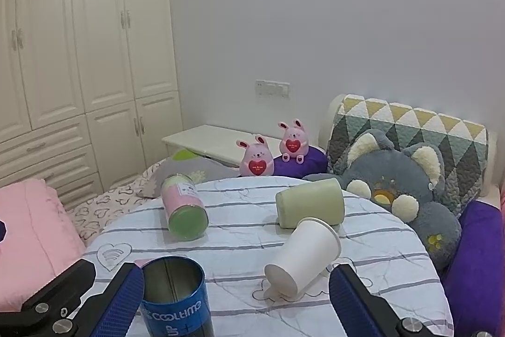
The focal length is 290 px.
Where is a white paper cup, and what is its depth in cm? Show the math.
Location: (313, 244)
Edges: (279, 291), (329, 226)
Span in the image = sqrt((329 - 279)^2 + (291 - 226)^2) = 82 px
Actual span: about 10.3 cm
Depth = focal length * actual span / span in the image = 290 * 10.3 / 82 = 36.4 cm
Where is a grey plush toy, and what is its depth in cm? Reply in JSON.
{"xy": [404, 182], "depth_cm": 83.0}
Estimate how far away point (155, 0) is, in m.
1.75
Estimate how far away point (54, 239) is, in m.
0.82
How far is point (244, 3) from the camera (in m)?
1.41
